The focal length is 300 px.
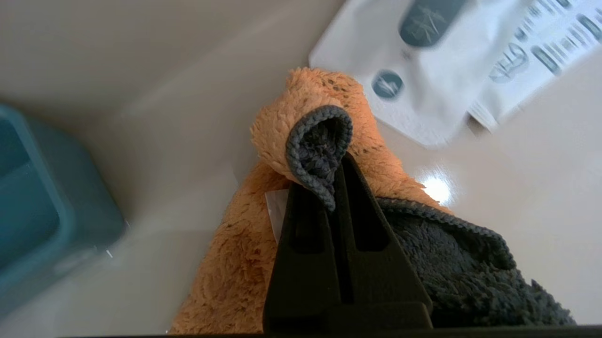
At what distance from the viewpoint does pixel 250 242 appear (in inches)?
5.23

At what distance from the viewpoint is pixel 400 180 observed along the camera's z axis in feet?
0.450

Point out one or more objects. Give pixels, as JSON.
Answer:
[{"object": "towel", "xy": [320, 136]}]
